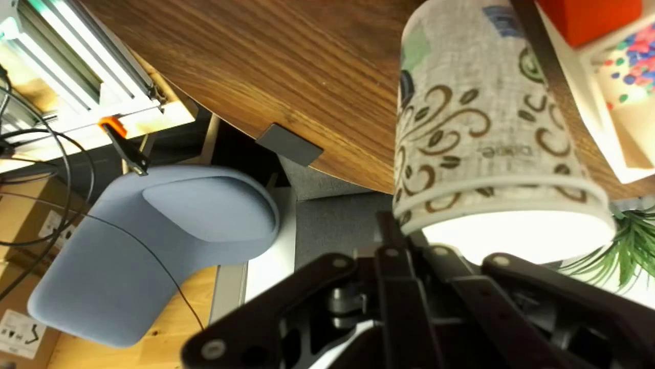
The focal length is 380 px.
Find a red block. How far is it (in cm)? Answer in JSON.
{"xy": [589, 22], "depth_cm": 17.2}
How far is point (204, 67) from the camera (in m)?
0.251
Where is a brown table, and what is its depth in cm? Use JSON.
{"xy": [306, 77], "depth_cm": 26.2}
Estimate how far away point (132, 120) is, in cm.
57.2
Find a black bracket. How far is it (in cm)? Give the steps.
Position in the image: (288, 146)
Edges: (265, 132), (316, 159)
Apparent size = √((316 - 265)² + (159 - 132)²) = 58 px
True size ≈ 5.1 cm
Depth = focal length · true size / apparent size = 380 · 5.1 / 58 = 33.4 cm
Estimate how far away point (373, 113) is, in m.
0.292
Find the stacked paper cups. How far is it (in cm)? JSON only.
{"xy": [486, 118], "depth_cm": 14.0}
